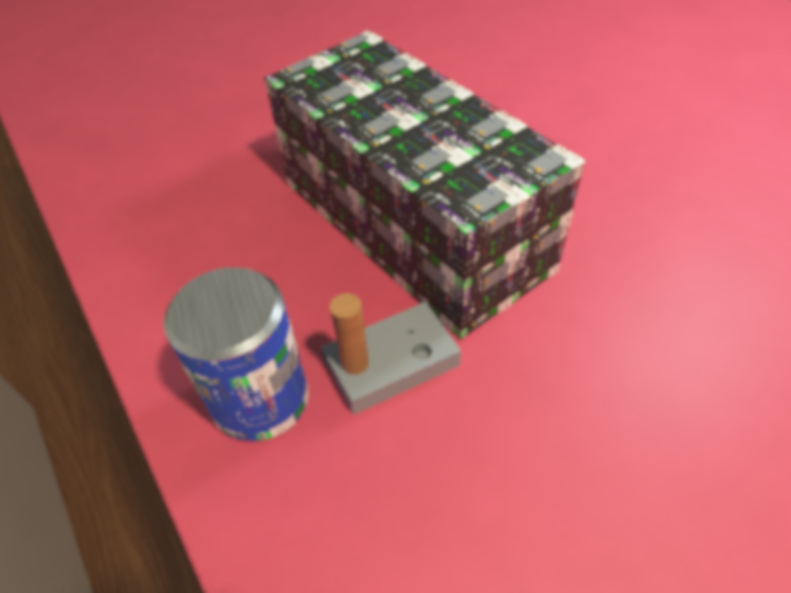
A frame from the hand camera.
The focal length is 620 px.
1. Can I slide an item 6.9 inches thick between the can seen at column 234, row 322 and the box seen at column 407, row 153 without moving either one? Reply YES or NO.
NO
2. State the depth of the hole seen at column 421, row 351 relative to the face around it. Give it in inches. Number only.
0.4
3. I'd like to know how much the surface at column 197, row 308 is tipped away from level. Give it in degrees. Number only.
0
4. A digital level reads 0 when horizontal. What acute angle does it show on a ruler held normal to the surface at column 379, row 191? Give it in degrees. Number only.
0
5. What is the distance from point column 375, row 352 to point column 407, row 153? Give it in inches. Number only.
5.8
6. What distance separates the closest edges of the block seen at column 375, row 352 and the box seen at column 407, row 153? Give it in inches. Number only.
0.2
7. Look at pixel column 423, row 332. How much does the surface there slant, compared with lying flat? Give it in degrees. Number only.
1
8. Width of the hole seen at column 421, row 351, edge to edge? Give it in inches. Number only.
0.6
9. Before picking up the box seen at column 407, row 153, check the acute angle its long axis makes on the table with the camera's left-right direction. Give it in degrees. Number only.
51
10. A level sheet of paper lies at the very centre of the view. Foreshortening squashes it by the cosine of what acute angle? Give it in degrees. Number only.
41
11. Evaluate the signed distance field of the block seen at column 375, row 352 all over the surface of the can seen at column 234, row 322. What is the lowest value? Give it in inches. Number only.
0.8
